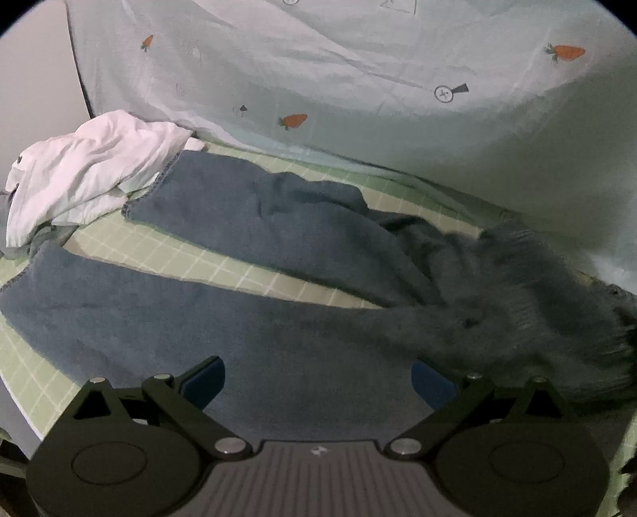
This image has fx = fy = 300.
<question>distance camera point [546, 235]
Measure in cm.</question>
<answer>Approximately 40.6 centimetres.</answer>
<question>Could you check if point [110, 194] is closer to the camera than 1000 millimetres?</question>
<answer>Yes.</answer>
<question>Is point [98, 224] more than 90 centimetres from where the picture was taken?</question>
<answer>No.</answer>
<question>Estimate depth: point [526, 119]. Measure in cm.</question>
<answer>Approximately 27.4 centimetres.</answer>
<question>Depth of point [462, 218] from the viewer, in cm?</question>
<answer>Approximately 46.1 centimetres.</answer>
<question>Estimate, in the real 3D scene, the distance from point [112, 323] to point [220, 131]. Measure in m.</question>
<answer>Approximately 0.458 metres.</answer>
